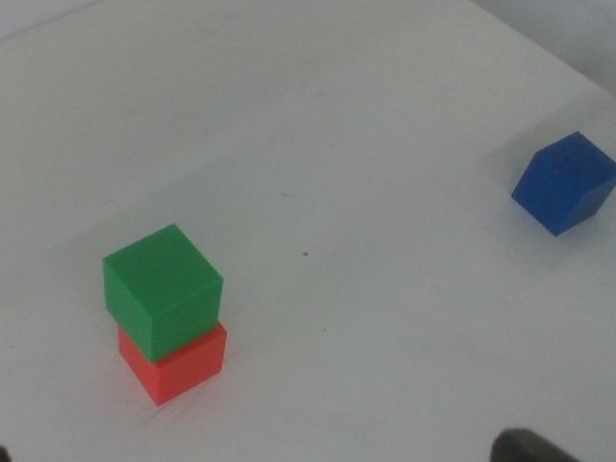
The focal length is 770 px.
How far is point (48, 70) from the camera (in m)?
0.725
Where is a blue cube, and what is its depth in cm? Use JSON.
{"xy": [567, 179], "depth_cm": 59.7}
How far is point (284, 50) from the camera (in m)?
0.780
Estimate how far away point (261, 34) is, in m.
0.795
